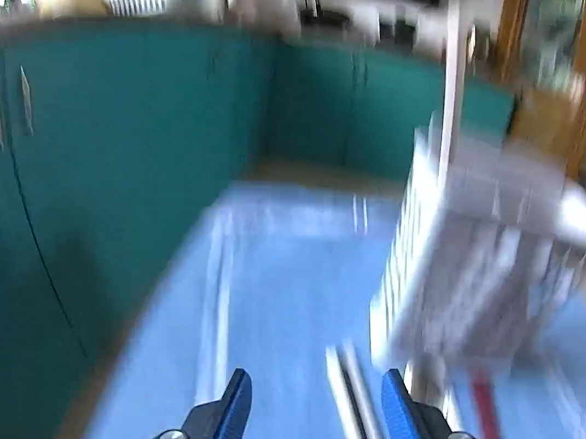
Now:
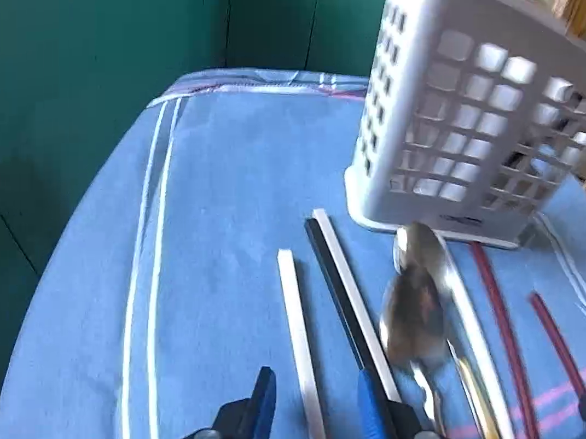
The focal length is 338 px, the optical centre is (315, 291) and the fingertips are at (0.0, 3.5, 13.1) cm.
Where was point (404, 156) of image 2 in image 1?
[418, 314]
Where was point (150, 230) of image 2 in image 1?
[210, 361]
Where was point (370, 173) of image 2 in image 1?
[389, 322]
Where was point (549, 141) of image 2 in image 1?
[540, 286]
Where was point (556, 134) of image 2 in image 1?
[546, 280]
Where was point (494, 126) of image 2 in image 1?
[492, 284]
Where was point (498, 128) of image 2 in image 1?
[495, 285]
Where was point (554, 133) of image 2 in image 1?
[544, 279]
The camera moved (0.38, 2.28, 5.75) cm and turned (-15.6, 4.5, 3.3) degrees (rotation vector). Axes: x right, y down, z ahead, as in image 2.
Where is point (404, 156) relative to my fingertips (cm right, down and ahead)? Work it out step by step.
Match in image 1: (418, 314)
Lens distortion: too large to triangulate
Depth by eye ≈ 16.6 cm
Right of the camera ≈ 4.8 cm
Down from the camera ≈ -7.2 cm
Offset = (right, down, depth) − fingertips = (4.8, -7.2, 16.6) − (0.0, 3.5, 13.1) = (4.8, -10.7, 3.5) cm
Would the fingertips close on that exact spot? no
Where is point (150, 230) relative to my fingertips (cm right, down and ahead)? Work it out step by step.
Match in image 1: (210, 361)
Lens distortion: too large to triangulate
Depth by eye ≈ 18.2 cm
Right of the camera ≈ -9.9 cm
Down from the camera ≈ -3.6 cm
Offset = (right, down, depth) − fingertips = (-9.9, -3.6, 18.2) − (0.0, 3.5, 13.1) = (-9.9, -7.1, 5.1) cm
Would the fingertips close on that exact spot? no
